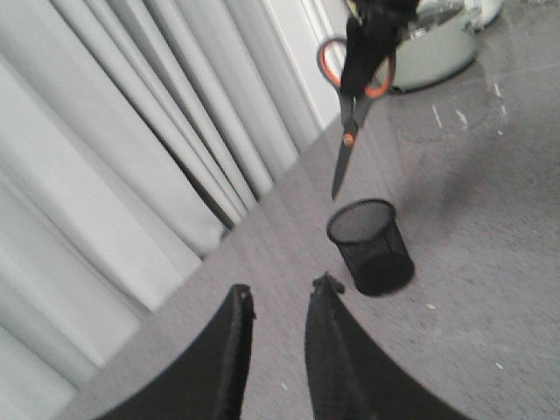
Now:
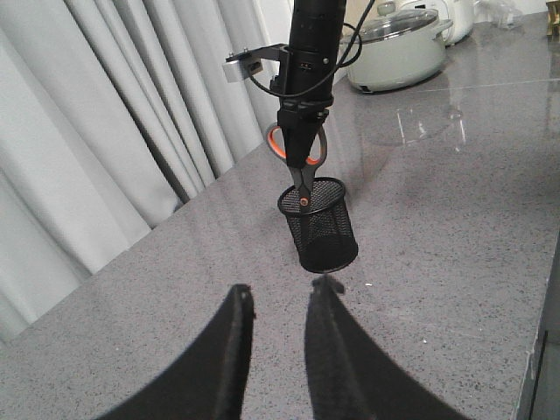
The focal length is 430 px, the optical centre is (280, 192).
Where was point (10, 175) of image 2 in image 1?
[64, 228]
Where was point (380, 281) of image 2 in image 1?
[443, 302]
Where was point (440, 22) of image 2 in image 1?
[467, 11]
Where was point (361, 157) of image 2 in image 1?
[403, 163]
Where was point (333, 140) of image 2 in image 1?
[371, 148]
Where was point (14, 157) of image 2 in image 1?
[67, 211]
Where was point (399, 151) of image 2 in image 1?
[442, 154]
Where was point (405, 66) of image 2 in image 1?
[436, 61]
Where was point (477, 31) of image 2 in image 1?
[507, 10]
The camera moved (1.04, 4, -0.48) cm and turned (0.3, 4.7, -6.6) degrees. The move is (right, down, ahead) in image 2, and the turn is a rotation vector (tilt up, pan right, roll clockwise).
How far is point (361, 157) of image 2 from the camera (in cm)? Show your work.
Match in image 1: (403, 163)
Lens distortion: small
Corrected for the turn = (403, 163) rotated by (-0.3, -4.7, 6.6) degrees = (368, 178)
Shift in y = 178 - 157 = 21 px
Pixels from centre = 178 - 192 = -14 px
Depth = (focal length * move down - pixels from centre * move ahead) / shift = (430 * 4 - (-14) * (-0.48)) / 21 = (1720 - 6.72) / 21 = 1713.28 / 21 = 81.6 cm
